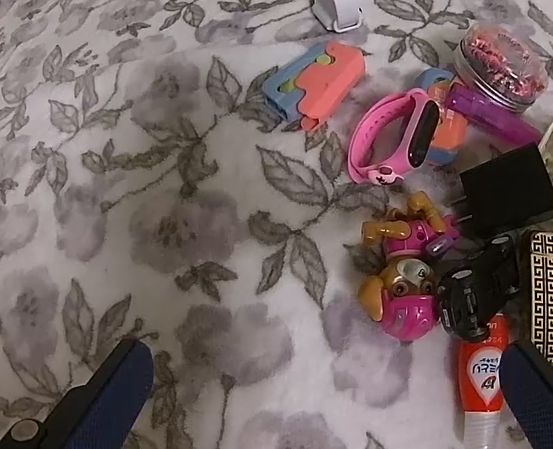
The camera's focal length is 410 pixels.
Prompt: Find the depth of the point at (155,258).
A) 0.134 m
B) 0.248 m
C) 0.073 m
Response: B

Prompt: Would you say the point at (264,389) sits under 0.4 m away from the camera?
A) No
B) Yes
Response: B

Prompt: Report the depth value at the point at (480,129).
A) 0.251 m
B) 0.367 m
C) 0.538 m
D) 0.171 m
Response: A

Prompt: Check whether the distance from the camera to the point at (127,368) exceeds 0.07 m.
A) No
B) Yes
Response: B

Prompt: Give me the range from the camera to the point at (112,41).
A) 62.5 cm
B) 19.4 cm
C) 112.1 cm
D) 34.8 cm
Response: D

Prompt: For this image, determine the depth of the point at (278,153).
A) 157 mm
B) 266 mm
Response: B

